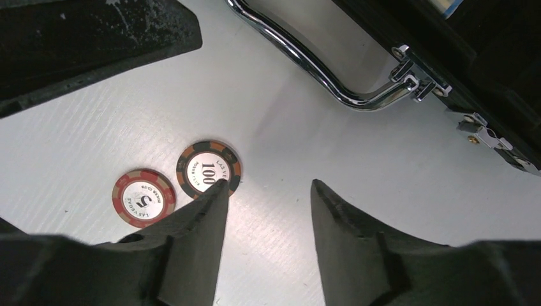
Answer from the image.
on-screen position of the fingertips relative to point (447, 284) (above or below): Above.
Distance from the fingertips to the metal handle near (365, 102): 2.7 in.
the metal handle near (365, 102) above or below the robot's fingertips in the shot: Above.
